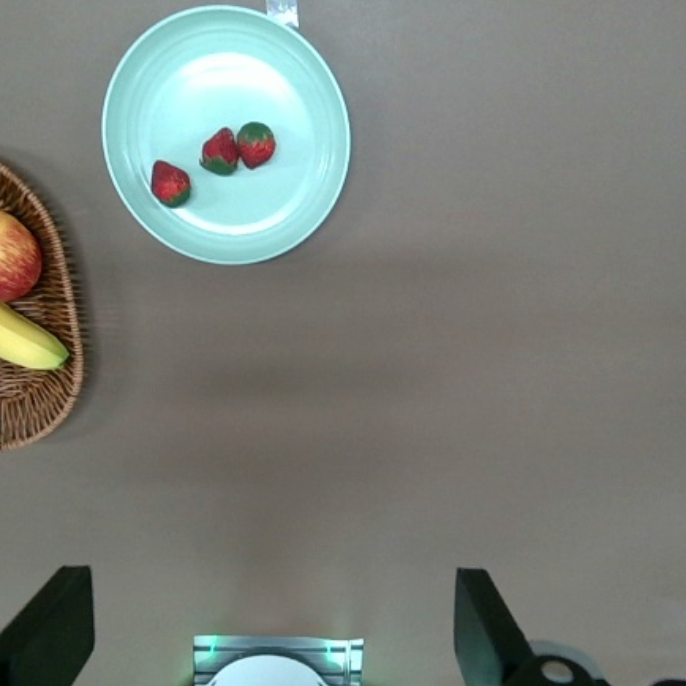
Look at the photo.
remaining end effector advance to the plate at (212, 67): 13.8 in
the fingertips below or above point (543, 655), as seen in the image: Above
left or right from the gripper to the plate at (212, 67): Left
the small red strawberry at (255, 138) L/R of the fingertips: Left
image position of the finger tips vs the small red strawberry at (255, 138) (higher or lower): Lower
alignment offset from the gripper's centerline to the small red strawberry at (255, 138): 1.5 in left, 8.0 in up
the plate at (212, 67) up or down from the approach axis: Up
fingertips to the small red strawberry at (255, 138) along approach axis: 13.6 in
